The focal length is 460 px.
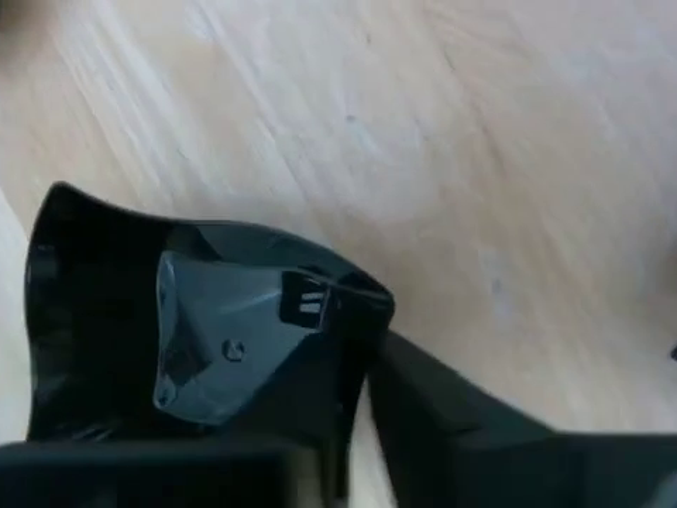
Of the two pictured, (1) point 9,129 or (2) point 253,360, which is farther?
(1) point 9,129

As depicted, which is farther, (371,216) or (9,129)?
(9,129)

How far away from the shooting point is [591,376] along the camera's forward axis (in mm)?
114

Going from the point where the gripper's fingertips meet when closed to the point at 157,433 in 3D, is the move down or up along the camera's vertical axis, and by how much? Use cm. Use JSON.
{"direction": "down", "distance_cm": 2.5}

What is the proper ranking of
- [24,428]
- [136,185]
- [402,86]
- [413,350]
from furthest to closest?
[24,428] → [136,185] → [402,86] → [413,350]

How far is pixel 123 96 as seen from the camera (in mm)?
131

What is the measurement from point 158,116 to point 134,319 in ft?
0.196

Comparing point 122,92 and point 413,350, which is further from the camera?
point 122,92

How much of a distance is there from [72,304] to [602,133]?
13.5cm

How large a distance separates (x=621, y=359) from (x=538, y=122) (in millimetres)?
59

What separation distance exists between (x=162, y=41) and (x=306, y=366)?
102mm

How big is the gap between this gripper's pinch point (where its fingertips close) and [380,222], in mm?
31

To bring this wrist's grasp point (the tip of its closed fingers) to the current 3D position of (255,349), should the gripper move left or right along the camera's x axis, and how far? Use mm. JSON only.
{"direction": "left", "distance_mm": 19}

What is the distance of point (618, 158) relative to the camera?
0.105m

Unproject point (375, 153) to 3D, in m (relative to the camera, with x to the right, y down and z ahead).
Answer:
(0.009, -0.026, 0.117)

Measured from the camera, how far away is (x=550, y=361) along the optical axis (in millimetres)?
115

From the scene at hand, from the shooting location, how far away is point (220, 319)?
0.331ft

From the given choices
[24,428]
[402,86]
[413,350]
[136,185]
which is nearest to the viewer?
[413,350]

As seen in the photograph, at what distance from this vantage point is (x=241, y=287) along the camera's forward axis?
9.9 cm

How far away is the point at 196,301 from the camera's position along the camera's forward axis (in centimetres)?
10.2

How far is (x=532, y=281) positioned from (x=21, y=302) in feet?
0.538

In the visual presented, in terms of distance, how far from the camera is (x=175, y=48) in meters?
0.125

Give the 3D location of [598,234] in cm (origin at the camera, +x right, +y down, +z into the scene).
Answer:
(5.9, -0.4, 10.9)

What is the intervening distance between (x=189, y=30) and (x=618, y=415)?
148 millimetres

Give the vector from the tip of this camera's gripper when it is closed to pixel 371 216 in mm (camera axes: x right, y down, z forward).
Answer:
(7, -30, 10)

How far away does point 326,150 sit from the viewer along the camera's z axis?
0.120 m

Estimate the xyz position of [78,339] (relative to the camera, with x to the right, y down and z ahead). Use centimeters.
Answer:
(-7.0, 2.3, 11.6)
